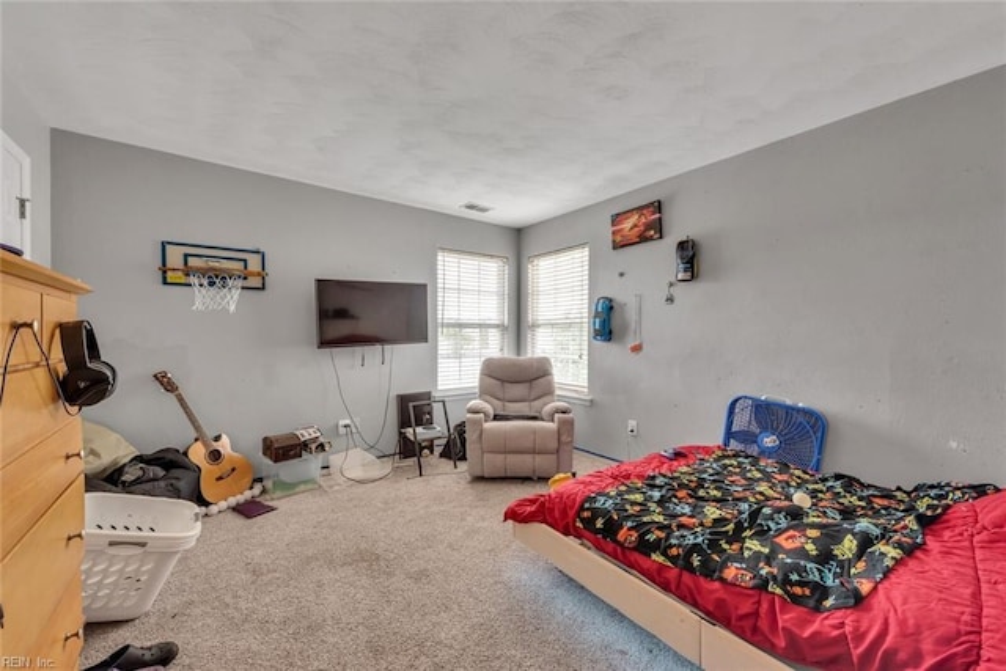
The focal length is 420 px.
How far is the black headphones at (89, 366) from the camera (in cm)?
102.1
